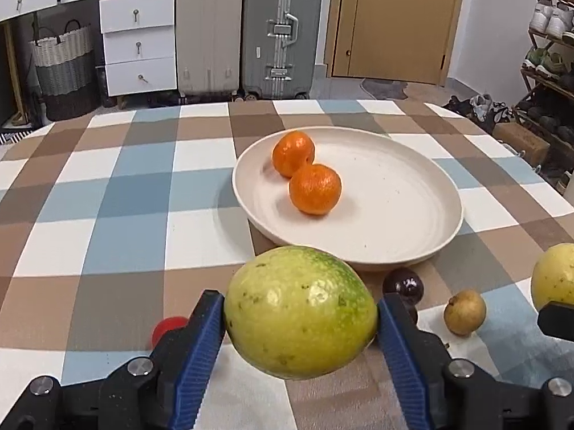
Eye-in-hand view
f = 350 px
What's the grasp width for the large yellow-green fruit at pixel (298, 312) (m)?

0.05 meters

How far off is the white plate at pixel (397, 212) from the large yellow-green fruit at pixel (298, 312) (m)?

0.22 meters

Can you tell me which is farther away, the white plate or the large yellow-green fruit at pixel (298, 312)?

the white plate

